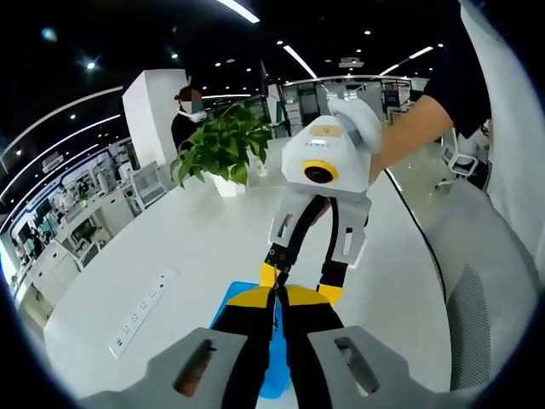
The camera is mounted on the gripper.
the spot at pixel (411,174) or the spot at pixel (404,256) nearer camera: spot at pixel (404,256)
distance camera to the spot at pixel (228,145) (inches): 20.5
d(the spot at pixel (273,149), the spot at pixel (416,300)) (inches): 50.7
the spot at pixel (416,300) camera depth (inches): 7.8
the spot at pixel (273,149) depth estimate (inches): 51.9
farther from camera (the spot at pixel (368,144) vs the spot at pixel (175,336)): spot at pixel (175,336)
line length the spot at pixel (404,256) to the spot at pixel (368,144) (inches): 11.5
